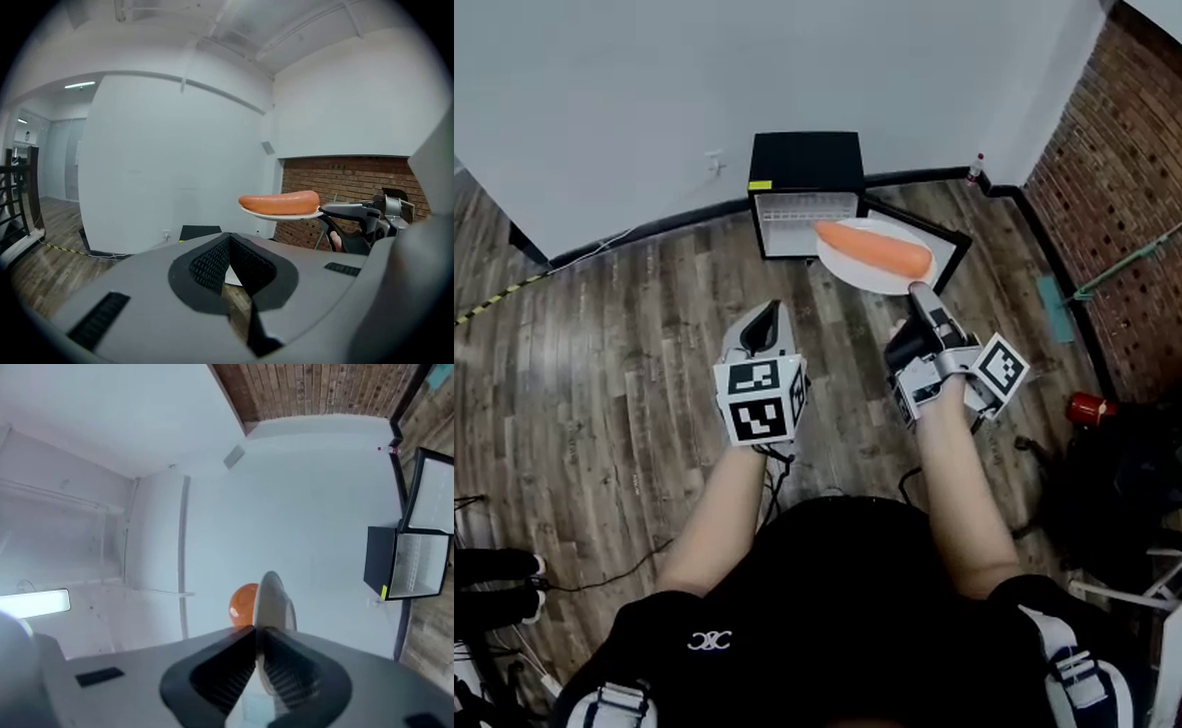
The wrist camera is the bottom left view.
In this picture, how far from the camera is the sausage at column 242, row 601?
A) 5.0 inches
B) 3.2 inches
A) 5.0 inches
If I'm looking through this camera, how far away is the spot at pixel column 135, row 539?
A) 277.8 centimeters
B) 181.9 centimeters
B) 181.9 centimeters
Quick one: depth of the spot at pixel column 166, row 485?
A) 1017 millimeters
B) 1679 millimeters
B) 1679 millimeters
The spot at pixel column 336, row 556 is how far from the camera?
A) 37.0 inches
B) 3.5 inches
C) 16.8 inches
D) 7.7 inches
A) 37.0 inches
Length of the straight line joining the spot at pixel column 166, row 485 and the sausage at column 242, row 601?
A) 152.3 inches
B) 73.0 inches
B) 73.0 inches
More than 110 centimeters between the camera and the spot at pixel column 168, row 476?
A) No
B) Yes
B) Yes
